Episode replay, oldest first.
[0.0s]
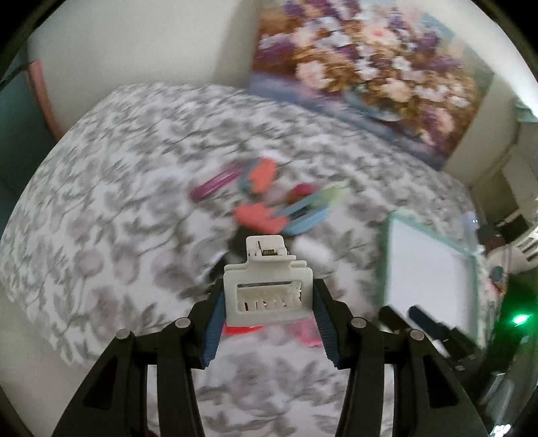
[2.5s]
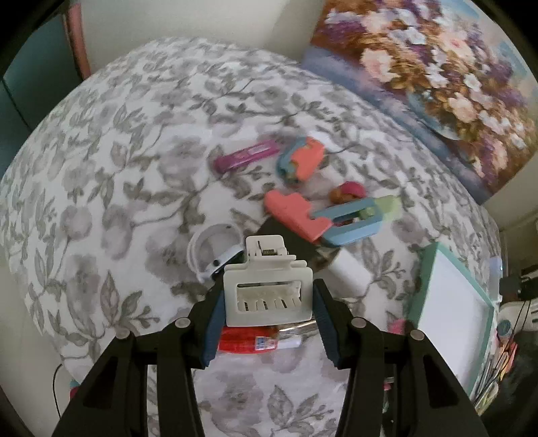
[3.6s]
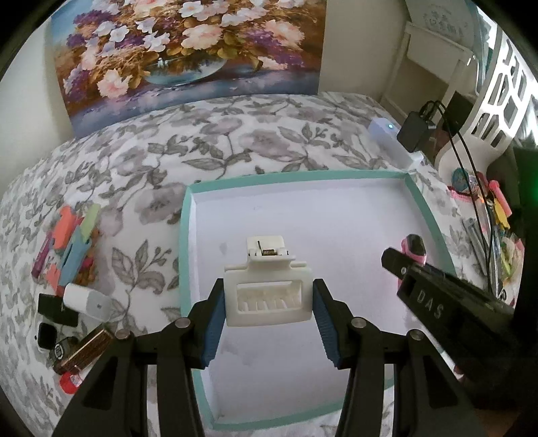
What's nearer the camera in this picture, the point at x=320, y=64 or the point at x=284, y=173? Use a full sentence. Depth-wise, of the point at x=320, y=64 and the point at x=284, y=173, the nearer is the point at x=284, y=173.
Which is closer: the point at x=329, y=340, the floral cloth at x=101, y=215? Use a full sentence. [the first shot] Out of the point at x=329, y=340 and the floral cloth at x=101, y=215, closest to the camera is the point at x=329, y=340.
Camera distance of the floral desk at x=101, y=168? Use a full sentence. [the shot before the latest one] From the look of it, the floral desk at x=101, y=168 is 20.1 centimeters from the camera.
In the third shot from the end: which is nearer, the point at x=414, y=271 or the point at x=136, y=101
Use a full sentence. Between the point at x=414, y=271 and the point at x=136, y=101, the one that comes first in depth is the point at x=414, y=271.
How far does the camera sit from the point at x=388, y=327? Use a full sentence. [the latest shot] The estimated depth of the point at x=388, y=327 from the camera is 16.9 centimeters.
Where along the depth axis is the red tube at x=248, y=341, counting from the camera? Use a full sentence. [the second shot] The red tube at x=248, y=341 is at a depth of 15.6 centimeters.
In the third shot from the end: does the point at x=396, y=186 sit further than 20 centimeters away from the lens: yes
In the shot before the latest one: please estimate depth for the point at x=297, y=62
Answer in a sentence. The camera's distance to the point at x=297, y=62 comes out to 36.0 centimeters.
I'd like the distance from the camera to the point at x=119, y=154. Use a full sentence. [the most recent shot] The camera sees the point at x=119, y=154 at a depth of 26.7 centimeters.
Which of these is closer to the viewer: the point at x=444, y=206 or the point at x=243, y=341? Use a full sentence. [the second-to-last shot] Of the point at x=444, y=206 and the point at x=243, y=341, the lower depth value goes to the point at x=243, y=341.
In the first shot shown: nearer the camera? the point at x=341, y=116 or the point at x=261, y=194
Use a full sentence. When the point at x=341, y=116 and the point at x=261, y=194 are compared by distance to the camera, the closer is the point at x=261, y=194.
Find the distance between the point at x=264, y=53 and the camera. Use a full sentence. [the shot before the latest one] The photo places the point at x=264, y=53 at a depth of 35.8 centimeters.
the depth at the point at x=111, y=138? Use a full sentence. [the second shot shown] Along the camera's viewing axis, the point at x=111, y=138 is 21.8 centimeters out.
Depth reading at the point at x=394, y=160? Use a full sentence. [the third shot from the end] In camera coordinates, the point at x=394, y=160 has a depth of 40.8 centimeters.
